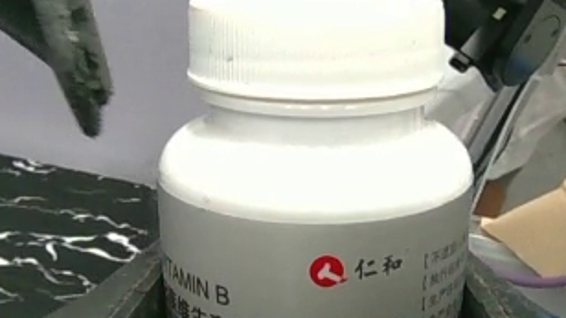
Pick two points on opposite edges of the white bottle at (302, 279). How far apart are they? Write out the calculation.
Real span ≈ 4.7 cm
Endpoints: (162, 279), (464, 279)
Apparent span = 464 - 162 = 302 px
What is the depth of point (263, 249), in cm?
9.7
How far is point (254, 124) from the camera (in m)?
0.099
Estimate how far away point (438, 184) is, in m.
0.102
